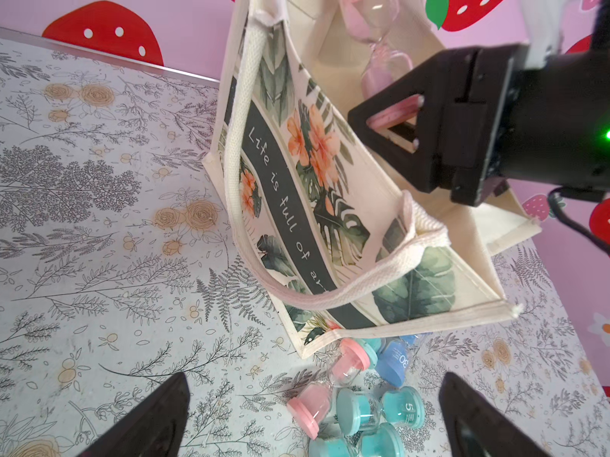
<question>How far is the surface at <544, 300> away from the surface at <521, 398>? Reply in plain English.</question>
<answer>Measured point to point, the surface at <544, 300> and the surface at <521, 398> are 0.224 metres apart.</answer>
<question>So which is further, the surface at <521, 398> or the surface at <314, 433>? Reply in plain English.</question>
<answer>As for the surface at <521, 398> and the surface at <314, 433>, the farther away is the surface at <521, 398>.</answer>
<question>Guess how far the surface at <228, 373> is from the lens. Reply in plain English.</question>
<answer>The z-distance from the camera to the surface at <228, 373> is 0.288 metres.</answer>
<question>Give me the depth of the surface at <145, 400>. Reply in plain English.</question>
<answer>Seen from the camera, the surface at <145, 400> lies at a depth of 0.079 metres.</answer>
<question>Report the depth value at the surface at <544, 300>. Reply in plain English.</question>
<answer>The distance from the camera to the surface at <544, 300> is 0.502 metres.</answer>
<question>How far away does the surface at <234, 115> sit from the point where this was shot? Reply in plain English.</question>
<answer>In this image, the depth of the surface at <234, 115> is roughly 0.210 metres.</answer>
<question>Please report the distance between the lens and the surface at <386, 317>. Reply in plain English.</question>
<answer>From where the picture was taken, the surface at <386, 317> is about 0.193 metres away.</answer>
